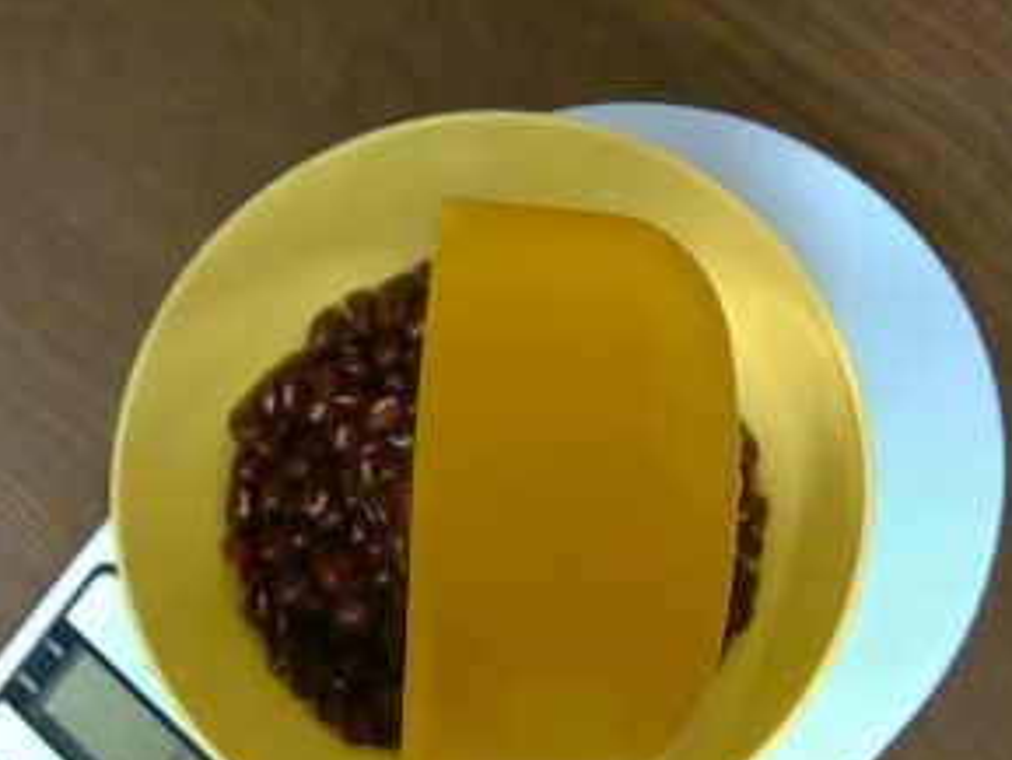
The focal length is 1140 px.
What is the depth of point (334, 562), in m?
0.207
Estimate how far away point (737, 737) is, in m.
0.175
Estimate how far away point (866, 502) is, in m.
0.166
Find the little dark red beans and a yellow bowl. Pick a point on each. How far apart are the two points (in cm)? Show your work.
Little dark red beans: pixel (320, 565), depth: about 20.7 cm
Yellow bowl: pixel (162, 408), depth: about 19.2 cm
Difference across the image: about 3.7 cm
Depth difference = 20.7 - 19.2 = 1.5 cm
Distance = sqrt(difference across the image^2 + depth difference^2) = sqrt(3.7^2 + 1.5^2) = 4.0 cm
